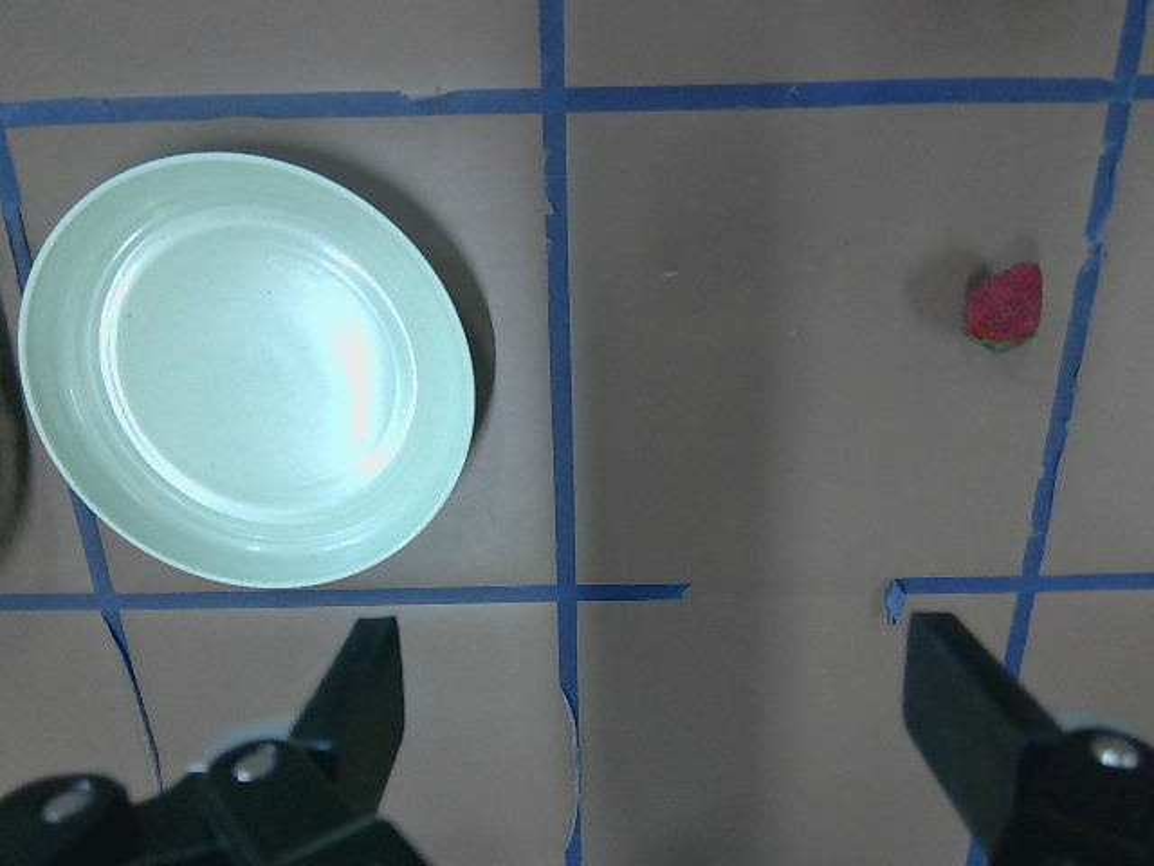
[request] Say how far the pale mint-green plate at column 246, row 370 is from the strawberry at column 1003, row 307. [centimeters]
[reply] 33.5 cm
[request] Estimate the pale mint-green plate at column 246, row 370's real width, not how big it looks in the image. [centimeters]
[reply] About 19.6 cm.
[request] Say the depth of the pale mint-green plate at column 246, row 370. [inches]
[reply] Maybe 15.2 in.
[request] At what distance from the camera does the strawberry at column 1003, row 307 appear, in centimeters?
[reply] I'd say 35.6 cm.
